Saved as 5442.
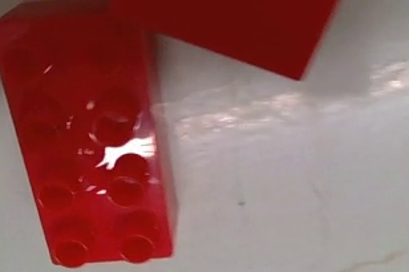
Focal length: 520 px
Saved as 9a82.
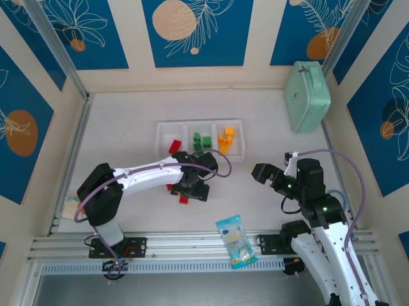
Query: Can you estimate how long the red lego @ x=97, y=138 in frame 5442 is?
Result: Roughly 6.3 cm.
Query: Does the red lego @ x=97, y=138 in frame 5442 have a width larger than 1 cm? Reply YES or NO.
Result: YES.
